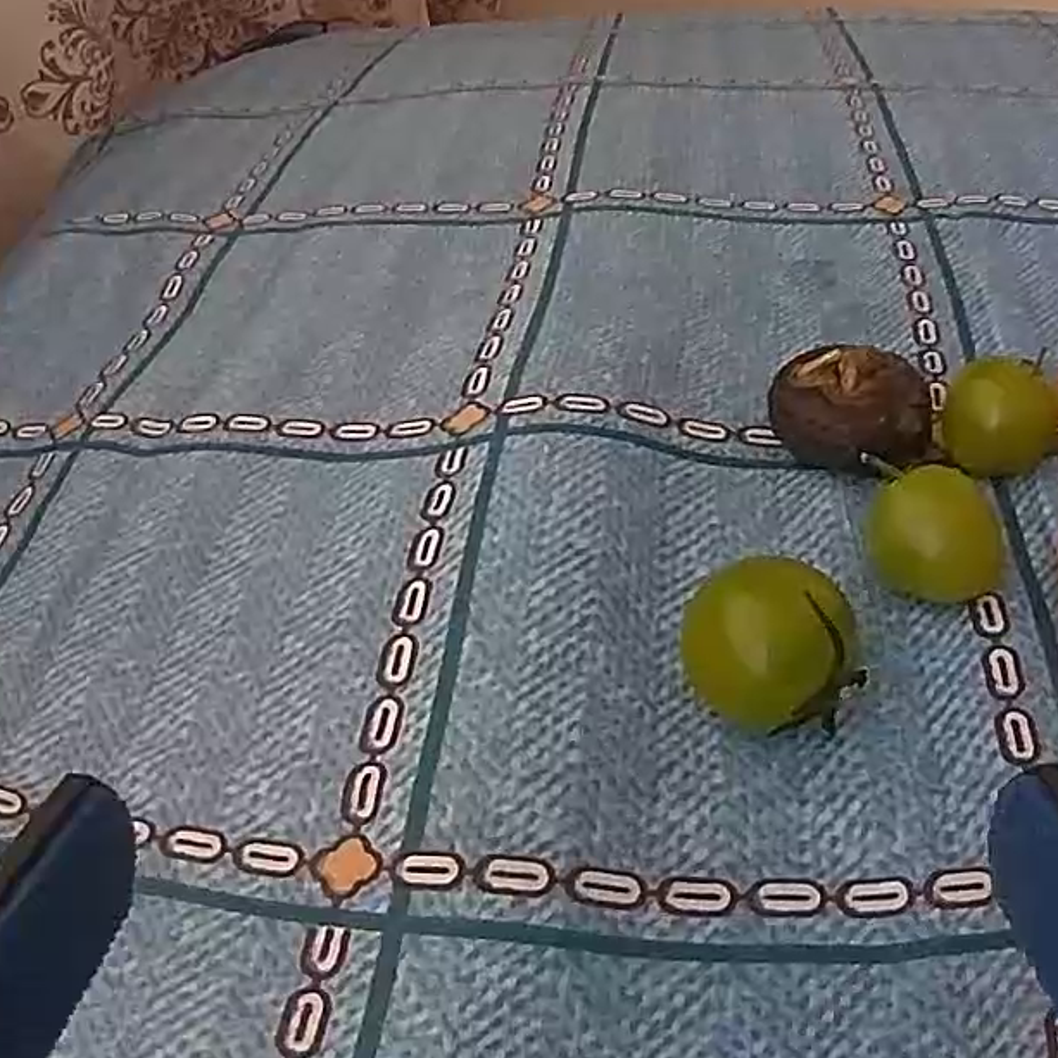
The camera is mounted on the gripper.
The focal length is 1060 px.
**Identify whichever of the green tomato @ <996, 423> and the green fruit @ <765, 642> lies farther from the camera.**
The green tomato is farther.

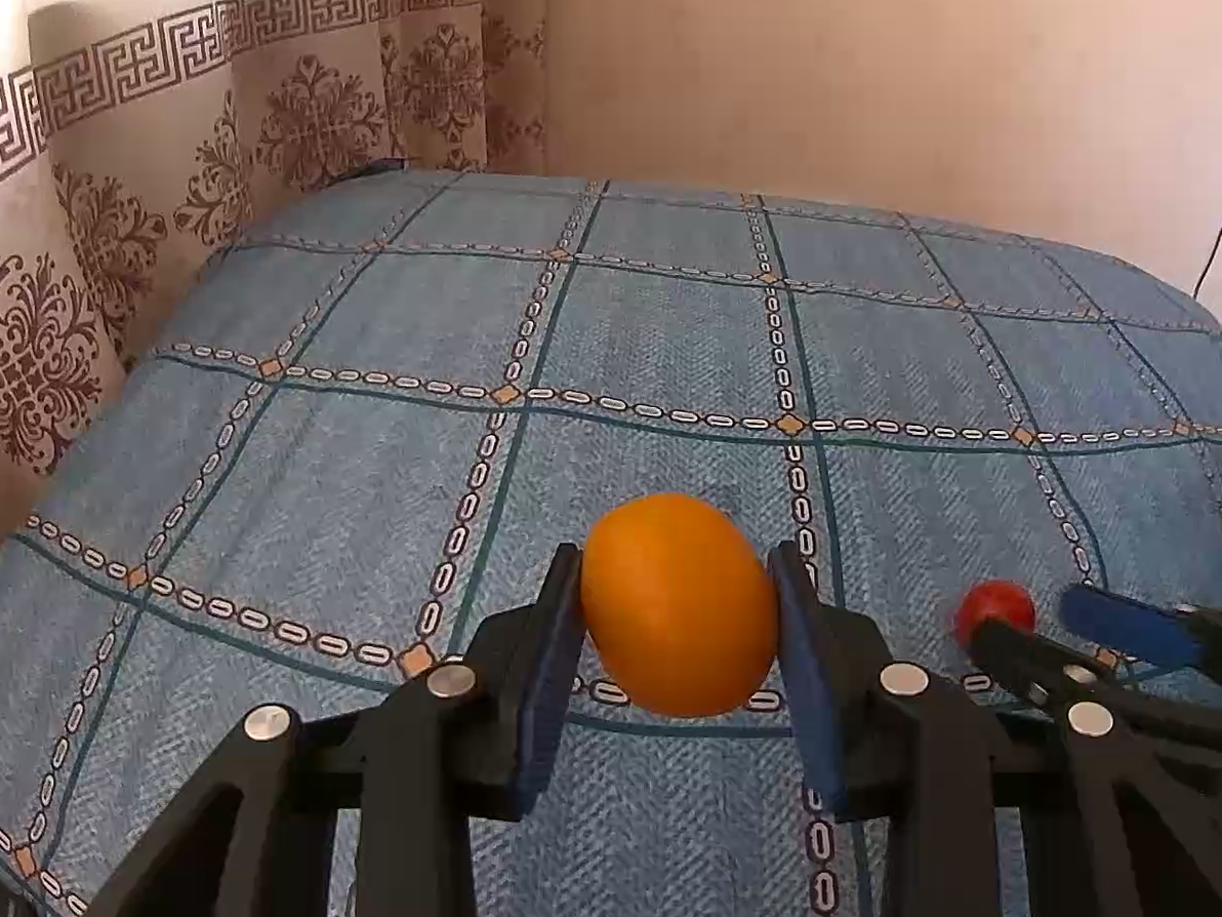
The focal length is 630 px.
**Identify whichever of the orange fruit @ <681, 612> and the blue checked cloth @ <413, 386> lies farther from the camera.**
The blue checked cloth is farther.

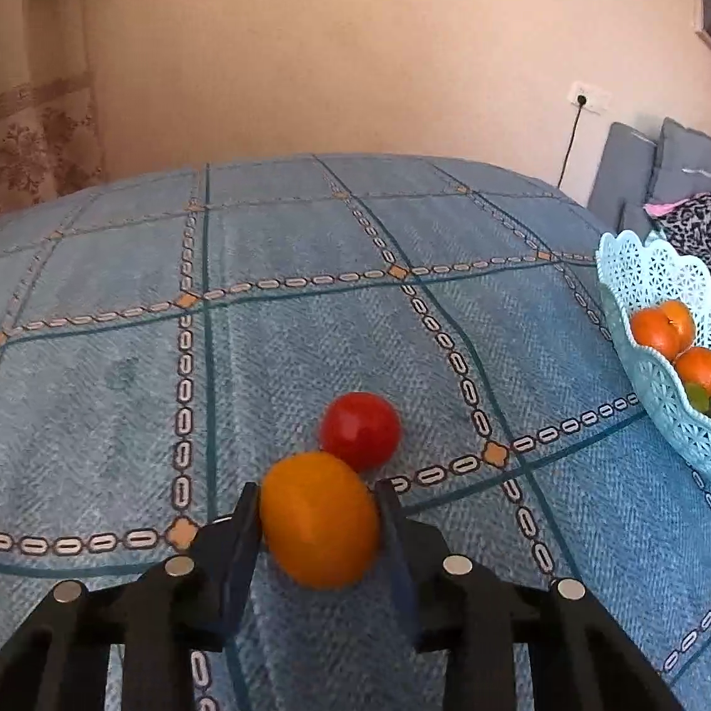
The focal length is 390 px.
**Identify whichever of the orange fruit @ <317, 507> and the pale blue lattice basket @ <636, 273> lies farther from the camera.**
The pale blue lattice basket is farther.

